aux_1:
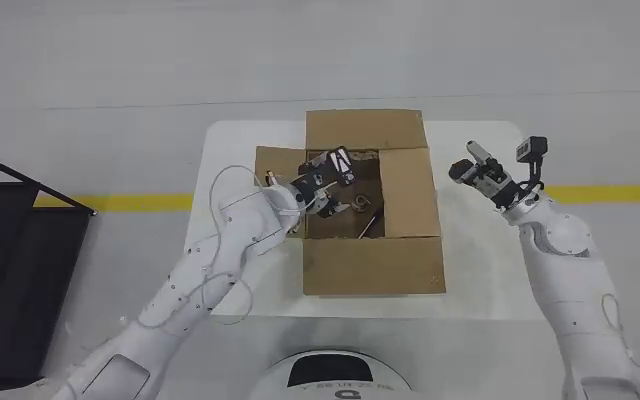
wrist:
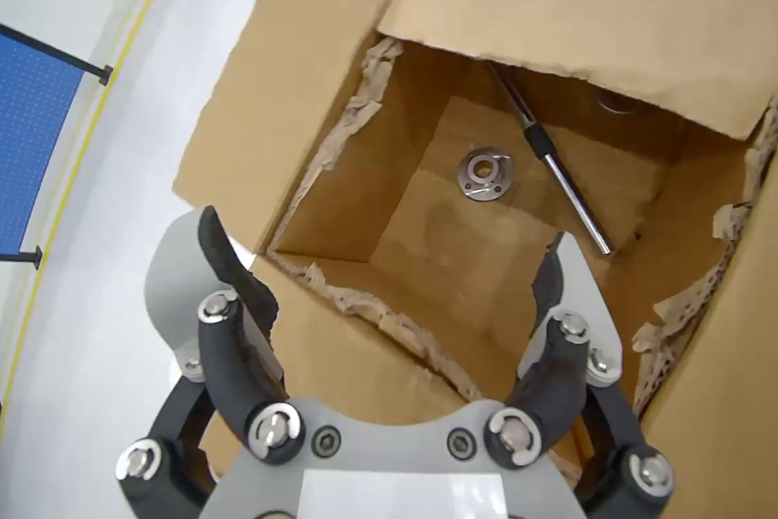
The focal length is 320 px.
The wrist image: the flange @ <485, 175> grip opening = 6 centimeters
